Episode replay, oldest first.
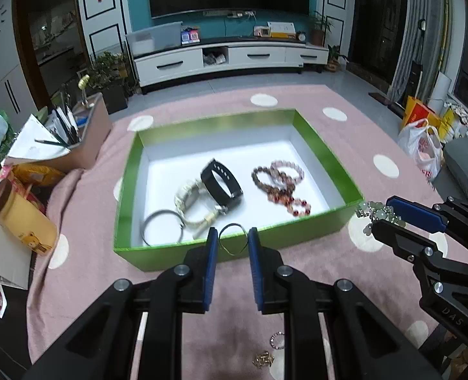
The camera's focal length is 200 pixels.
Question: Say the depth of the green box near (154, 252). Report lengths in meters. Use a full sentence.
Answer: In camera coordinates, the green box near (154, 252) has a depth of 0.171 meters.

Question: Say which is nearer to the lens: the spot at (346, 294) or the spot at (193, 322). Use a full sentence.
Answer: Between the spot at (346, 294) and the spot at (193, 322), the lens is nearest to the spot at (346, 294).

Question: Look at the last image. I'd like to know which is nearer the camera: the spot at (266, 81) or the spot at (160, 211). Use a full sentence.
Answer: Comparing the spot at (266, 81) and the spot at (160, 211), the smaller distance from the camera belongs to the spot at (160, 211).

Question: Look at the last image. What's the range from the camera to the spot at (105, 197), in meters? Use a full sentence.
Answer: As far as I can tell, the spot at (105, 197) is 0.289 meters from the camera.

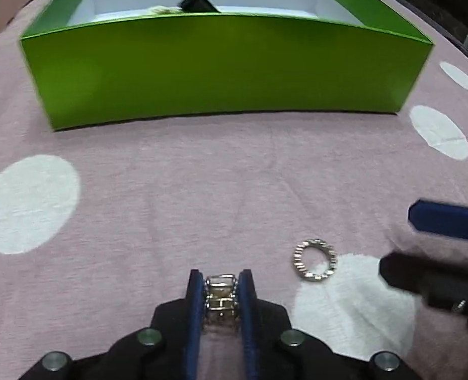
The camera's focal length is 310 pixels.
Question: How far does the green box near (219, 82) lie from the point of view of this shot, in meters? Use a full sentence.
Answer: Relative to the camera, the green box near (219, 82) sits at a depth of 0.181 meters.

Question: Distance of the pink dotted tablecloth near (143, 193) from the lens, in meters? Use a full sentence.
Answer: The pink dotted tablecloth near (143, 193) is at a depth of 0.161 meters.

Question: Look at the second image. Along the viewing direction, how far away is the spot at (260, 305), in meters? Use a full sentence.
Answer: The z-distance from the camera to the spot at (260, 305) is 0.096 meters.

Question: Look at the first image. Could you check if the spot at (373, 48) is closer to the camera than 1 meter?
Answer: no

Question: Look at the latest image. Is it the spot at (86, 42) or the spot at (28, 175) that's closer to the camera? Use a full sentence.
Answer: From the camera's viewpoint, the closer of the spot at (86, 42) and the spot at (28, 175) is the spot at (86, 42).

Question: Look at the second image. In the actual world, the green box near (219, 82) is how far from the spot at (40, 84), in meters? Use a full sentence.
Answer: The 3D distance between the green box near (219, 82) and the spot at (40, 84) comes to 0.110 meters.

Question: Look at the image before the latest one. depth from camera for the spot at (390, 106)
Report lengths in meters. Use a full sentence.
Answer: Looking through the camera, the spot at (390, 106) is about 1.462 meters away.

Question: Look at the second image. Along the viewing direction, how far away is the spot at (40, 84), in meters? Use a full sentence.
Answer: The camera is separated from the spot at (40, 84) by 0.149 meters.

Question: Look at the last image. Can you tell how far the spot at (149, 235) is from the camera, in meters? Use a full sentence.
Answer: Measured from the camera, the spot at (149, 235) is 0.147 meters away.

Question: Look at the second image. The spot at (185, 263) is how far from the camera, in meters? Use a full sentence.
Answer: The z-distance from the camera to the spot at (185, 263) is 0.141 meters.

